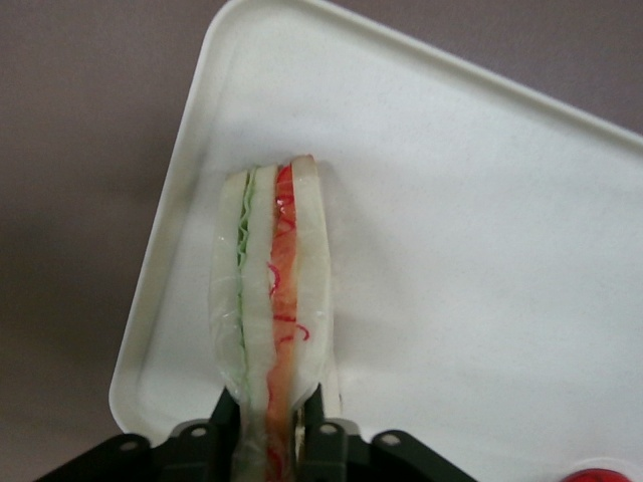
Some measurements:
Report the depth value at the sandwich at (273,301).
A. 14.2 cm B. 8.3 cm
A.
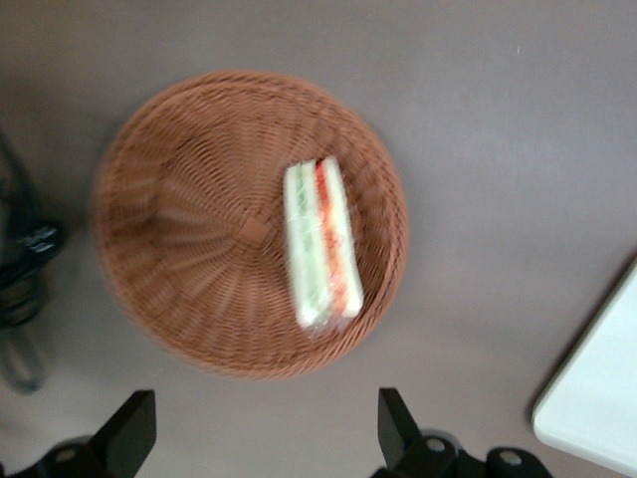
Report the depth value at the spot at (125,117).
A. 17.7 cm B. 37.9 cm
B.
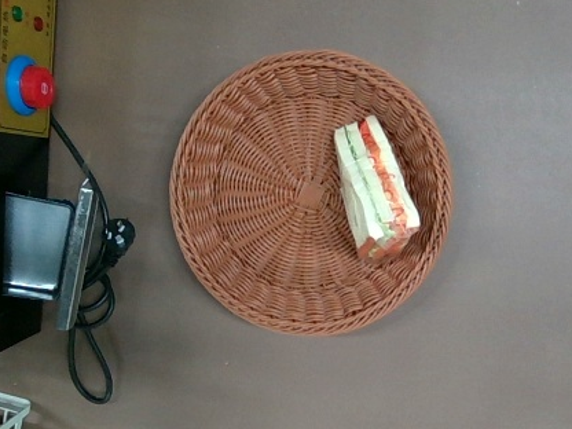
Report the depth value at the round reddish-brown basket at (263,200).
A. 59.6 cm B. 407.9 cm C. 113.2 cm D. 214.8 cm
A.
